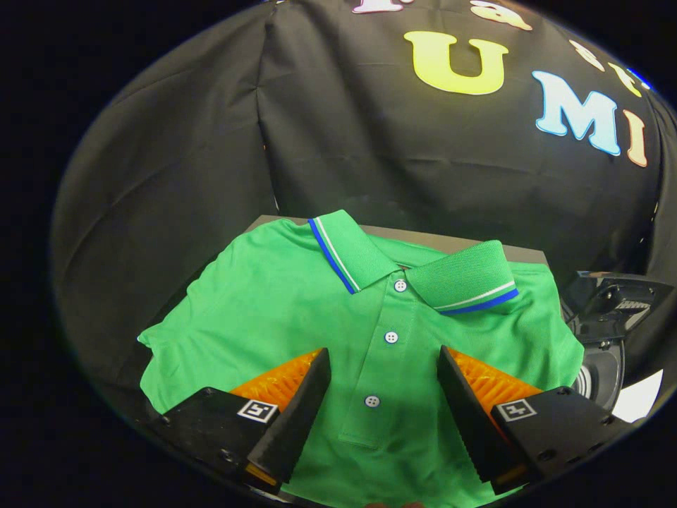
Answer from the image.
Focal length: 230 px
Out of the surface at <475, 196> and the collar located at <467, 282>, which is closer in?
collar located at <467, 282>
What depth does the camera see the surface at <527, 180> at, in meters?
0.515
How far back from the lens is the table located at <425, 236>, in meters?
0.262
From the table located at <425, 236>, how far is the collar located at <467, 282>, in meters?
0.128
